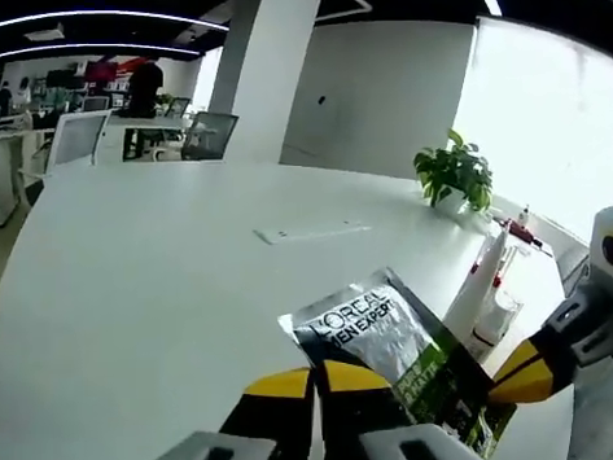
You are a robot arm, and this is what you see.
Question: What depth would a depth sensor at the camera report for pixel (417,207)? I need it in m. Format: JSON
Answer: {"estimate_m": 1.03}

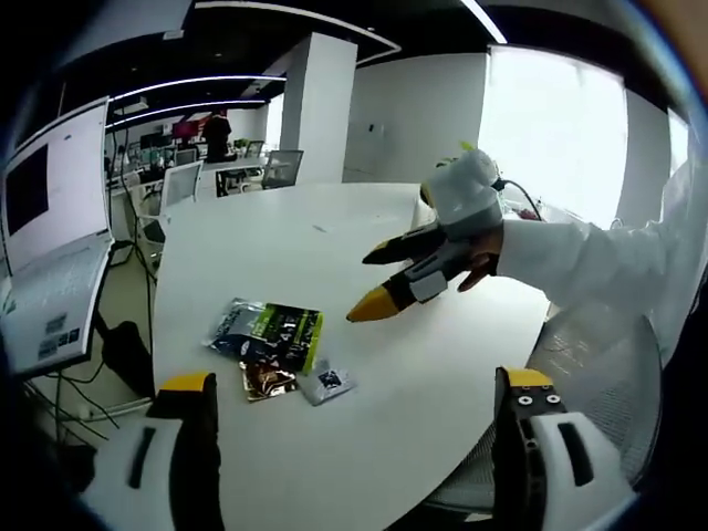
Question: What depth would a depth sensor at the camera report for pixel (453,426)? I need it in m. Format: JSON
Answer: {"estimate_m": 0.20}

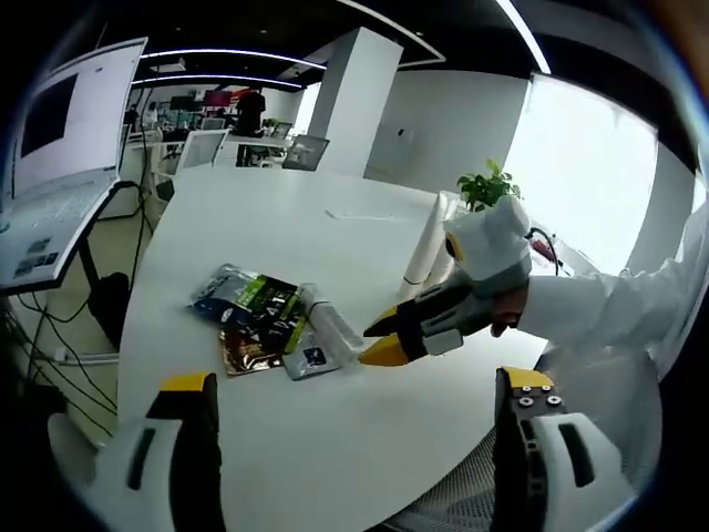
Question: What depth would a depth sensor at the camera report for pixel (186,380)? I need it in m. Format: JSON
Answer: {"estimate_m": 0.07}

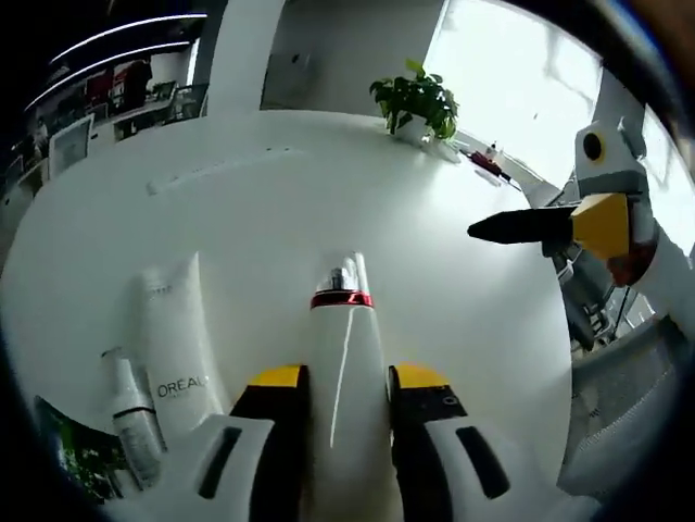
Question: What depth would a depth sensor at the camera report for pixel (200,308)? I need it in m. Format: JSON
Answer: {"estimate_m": 0.13}

